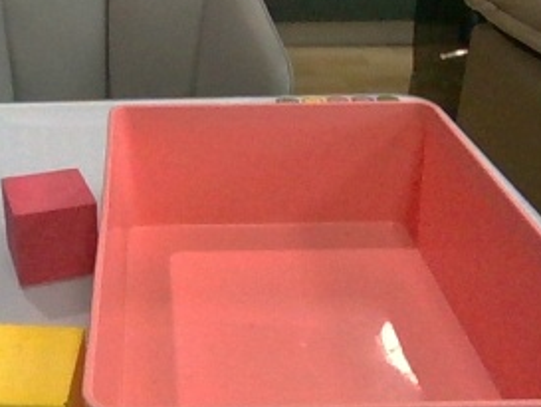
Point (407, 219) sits 0.649 metres from the camera.
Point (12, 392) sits 0.367 metres from the camera.
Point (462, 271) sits 0.549 metres from the camera.
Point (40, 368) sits 0.383 metres from the camera.
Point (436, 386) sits 0.495 metres from the camera.
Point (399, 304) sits 0.566 metres from the camera.
